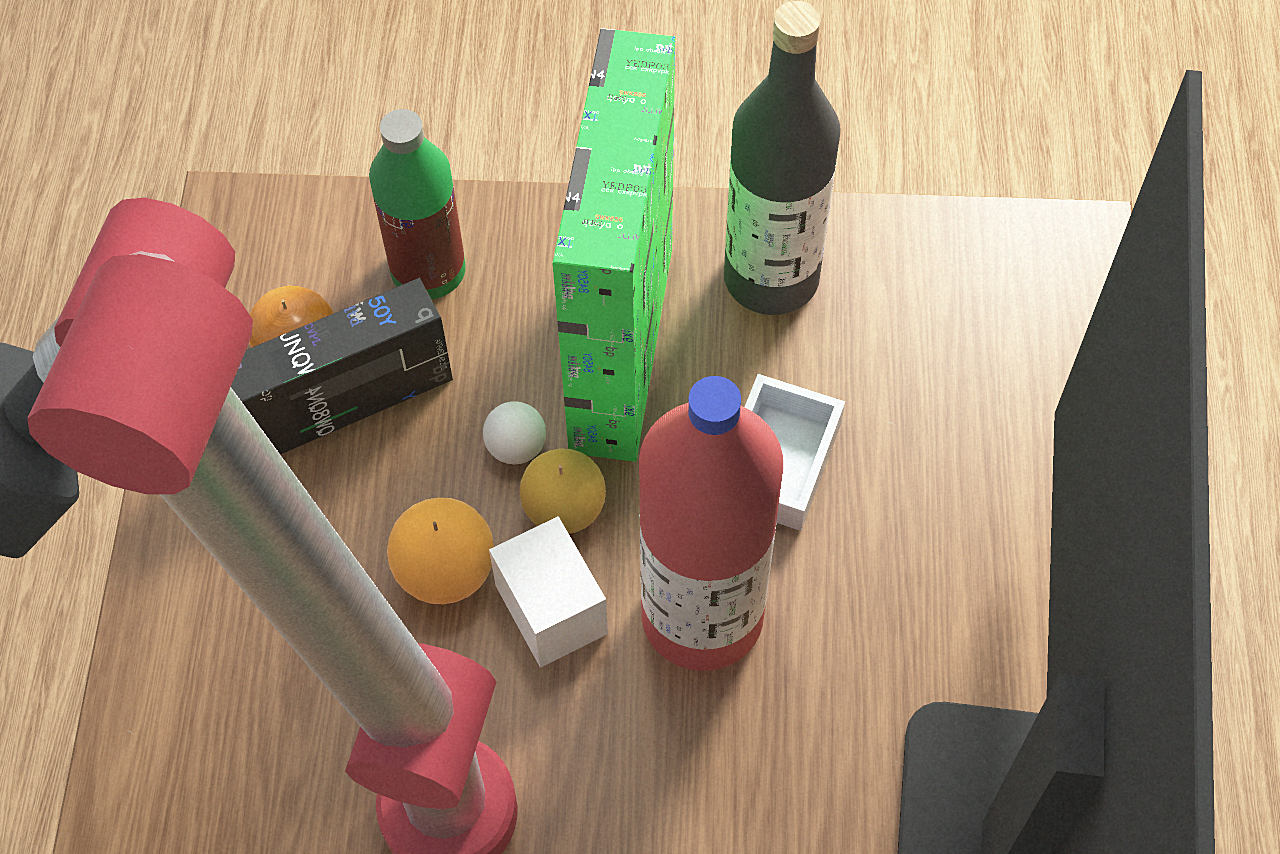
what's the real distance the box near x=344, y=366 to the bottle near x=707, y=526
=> That's roughly 0.36 m.
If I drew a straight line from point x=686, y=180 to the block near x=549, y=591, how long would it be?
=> It comes to 1.18 m.
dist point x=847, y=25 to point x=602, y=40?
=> About 1.30 m, straight-line.
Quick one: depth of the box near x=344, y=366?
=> I'd estimate 1.35 m.
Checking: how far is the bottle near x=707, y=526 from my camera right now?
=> It's about 1.12 m away.
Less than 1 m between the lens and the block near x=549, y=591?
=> No
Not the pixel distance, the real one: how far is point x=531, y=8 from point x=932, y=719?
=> About 1.49 m apart.
